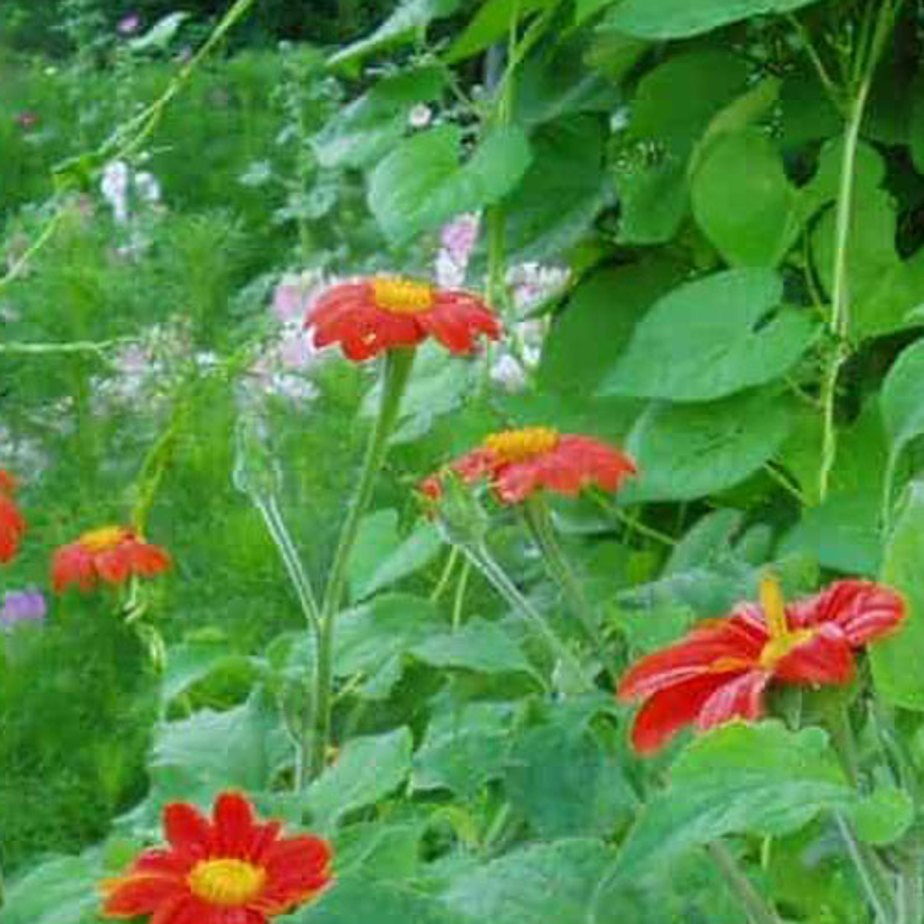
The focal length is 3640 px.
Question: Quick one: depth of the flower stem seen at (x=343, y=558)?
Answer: 90.8 cm

